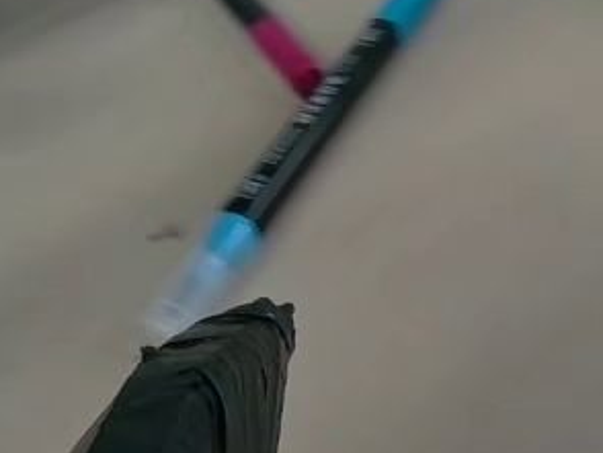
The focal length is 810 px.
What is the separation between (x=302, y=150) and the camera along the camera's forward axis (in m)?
0.21

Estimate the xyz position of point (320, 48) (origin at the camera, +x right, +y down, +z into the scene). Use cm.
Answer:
(0.7, -5.4, 25.4)

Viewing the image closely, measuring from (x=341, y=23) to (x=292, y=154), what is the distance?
6.7 cm

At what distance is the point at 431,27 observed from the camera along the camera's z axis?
248mm

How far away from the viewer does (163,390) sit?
7.4 cm

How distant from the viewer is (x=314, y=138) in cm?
21.7

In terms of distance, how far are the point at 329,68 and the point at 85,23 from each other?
0.10 metres

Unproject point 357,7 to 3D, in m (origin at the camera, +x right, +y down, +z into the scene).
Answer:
(0.019, -0.070, 0.264)

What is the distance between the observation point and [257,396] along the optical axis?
86 mm

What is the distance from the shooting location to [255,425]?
8.5cm

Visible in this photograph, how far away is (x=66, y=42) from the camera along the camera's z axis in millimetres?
290

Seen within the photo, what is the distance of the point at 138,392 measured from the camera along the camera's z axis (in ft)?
0.24

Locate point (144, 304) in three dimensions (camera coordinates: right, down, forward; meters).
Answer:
(-0.036, 0.019, 0.200)

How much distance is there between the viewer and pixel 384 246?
19.2 centimetres

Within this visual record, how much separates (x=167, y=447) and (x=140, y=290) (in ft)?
0.46
